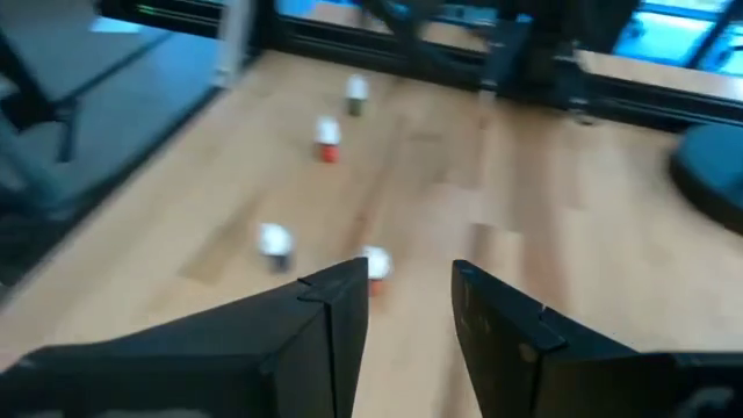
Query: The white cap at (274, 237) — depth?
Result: 27.2 cm.
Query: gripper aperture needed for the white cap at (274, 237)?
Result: 2.3 cm.
